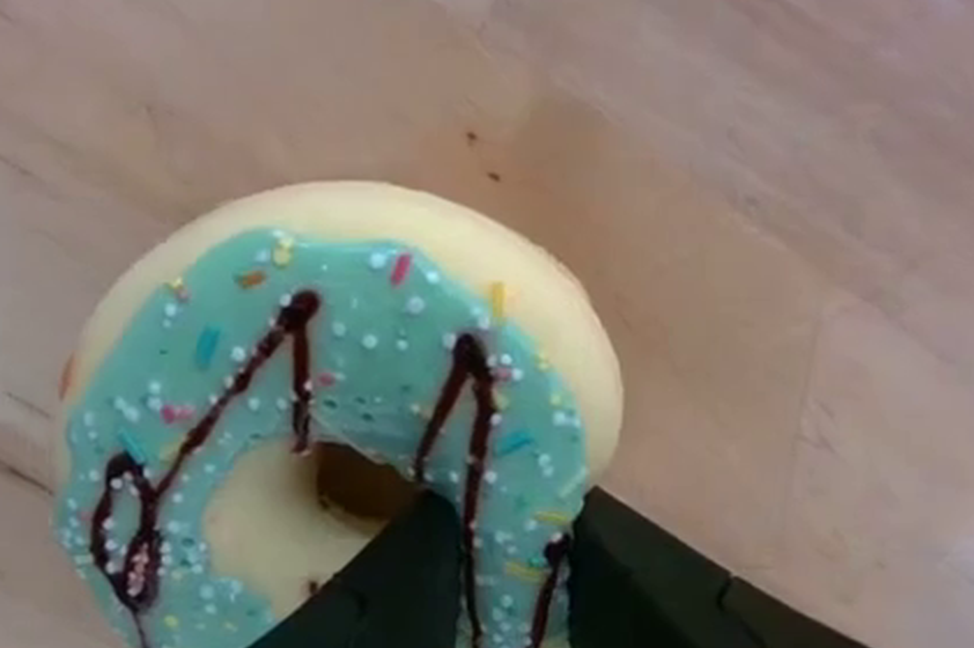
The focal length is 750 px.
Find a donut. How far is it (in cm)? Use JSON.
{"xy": [345, 322], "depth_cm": 8.5}
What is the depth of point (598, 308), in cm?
11.5
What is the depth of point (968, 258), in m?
0.112
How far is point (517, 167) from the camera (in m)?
0.108
